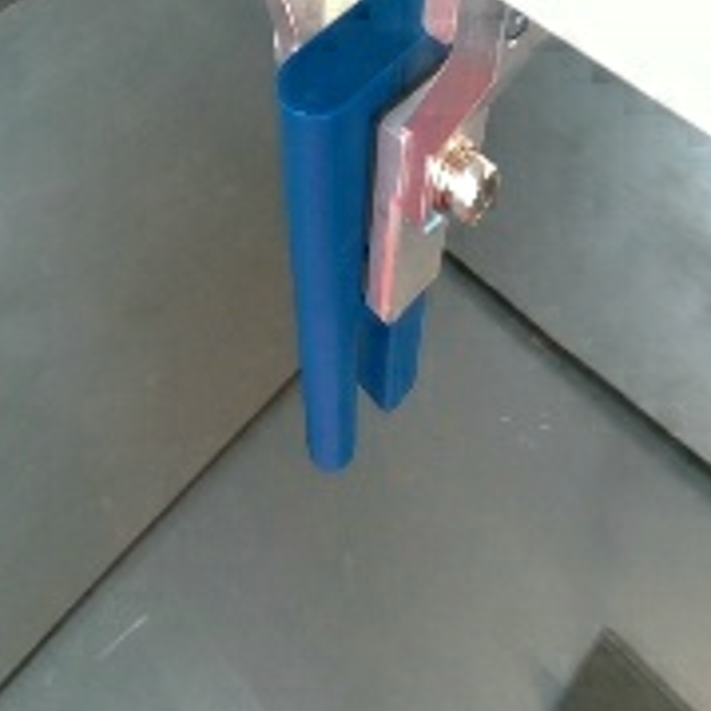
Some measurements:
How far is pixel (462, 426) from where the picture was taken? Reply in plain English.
Relative to the camera, pixel (462, 426) sits at a depth of 38.9 centimeters.
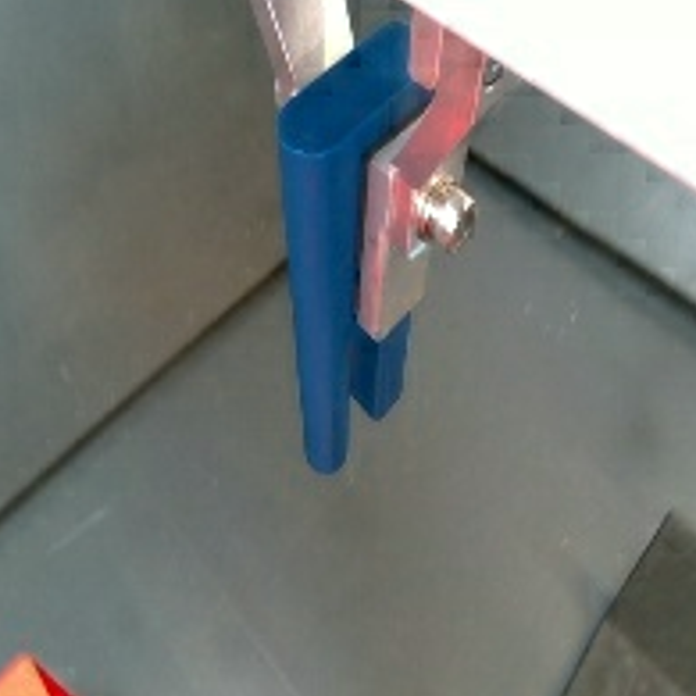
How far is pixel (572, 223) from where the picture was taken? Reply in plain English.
Relative to the camera, pixel (572, 223) sits at a depth of 33.7 centimeters.
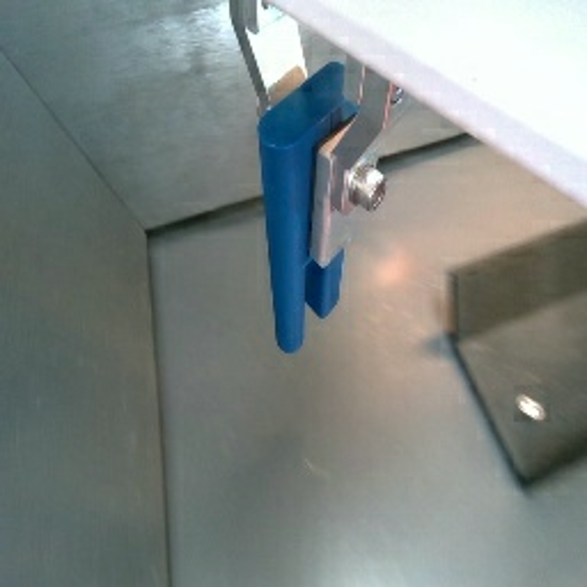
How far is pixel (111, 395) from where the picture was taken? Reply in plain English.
Relative to the camera, pixel (111, 395) sits at a depth of 21.3 centimeters.
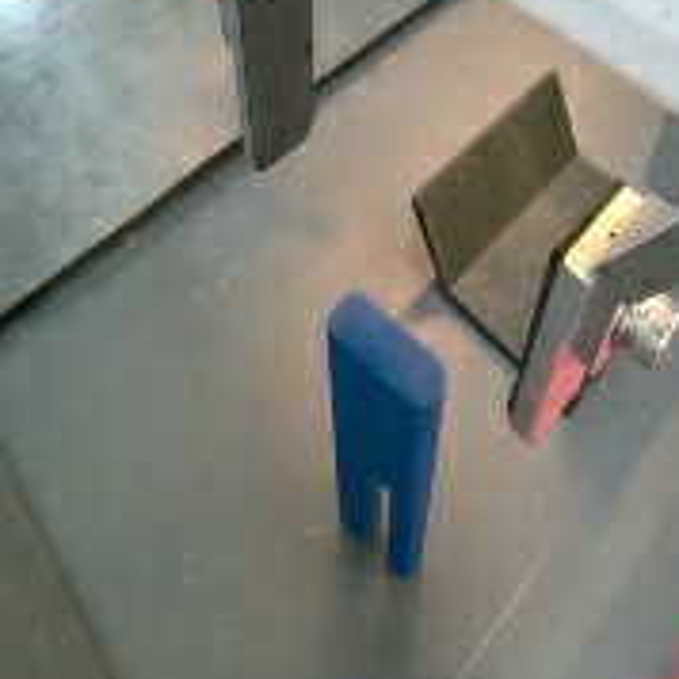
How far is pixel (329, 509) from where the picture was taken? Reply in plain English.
Relative to the camera, pixel (329, 509) sits at a depth of 26.3 centimeters.
